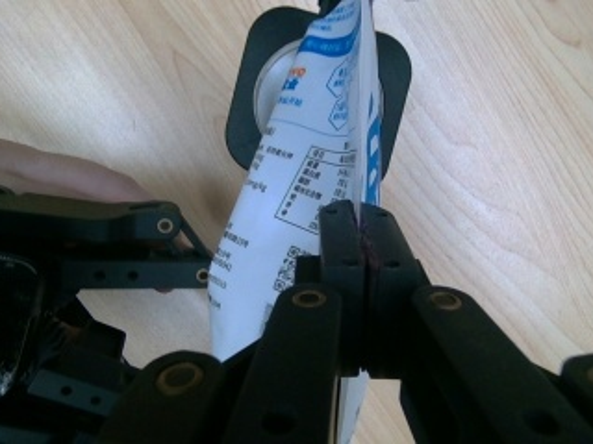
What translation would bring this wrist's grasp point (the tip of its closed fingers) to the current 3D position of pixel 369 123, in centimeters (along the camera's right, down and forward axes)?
(0.6, -3.5, 0.5)

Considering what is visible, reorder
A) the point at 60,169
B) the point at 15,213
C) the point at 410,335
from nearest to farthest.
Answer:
the point at 410,335
the point at 15,213
the point at 60,169

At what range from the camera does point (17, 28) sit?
0.250m

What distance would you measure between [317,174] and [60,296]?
0.307 ft

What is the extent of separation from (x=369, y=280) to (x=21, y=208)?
0.109 m

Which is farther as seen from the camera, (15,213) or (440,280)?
(440,280)

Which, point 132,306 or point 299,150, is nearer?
point 299,150

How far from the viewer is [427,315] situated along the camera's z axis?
67 millimetres

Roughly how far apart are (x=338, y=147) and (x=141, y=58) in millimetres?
189

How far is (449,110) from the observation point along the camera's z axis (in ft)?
0.842

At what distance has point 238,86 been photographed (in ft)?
0.570

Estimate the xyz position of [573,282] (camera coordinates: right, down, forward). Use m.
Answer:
(0.193, 0.042, 0.268)

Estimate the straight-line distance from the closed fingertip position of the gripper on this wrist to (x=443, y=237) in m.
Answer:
0.173

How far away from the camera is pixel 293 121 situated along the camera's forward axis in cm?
12.7

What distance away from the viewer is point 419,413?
0.230 ft

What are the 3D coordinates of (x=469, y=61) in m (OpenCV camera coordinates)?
(0.112, -0.104, 0.254)

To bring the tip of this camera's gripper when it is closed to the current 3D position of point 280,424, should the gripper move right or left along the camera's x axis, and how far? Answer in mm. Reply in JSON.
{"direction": "left", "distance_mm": 17}

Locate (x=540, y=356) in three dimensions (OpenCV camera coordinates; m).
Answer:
(0.171, 0.095, 0.272)

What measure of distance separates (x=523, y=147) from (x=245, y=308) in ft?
0.749

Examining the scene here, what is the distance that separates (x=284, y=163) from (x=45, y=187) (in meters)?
0.108

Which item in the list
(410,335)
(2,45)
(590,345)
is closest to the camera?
(410,335)

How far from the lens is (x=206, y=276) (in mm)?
145

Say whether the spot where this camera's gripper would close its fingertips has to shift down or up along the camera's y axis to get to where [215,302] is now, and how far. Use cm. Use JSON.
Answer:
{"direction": "down", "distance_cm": 2.1}

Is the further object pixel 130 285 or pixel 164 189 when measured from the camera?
pixel 164 189

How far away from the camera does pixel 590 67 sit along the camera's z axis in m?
0.255

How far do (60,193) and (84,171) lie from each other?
13 mm

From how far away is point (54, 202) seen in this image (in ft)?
0.443
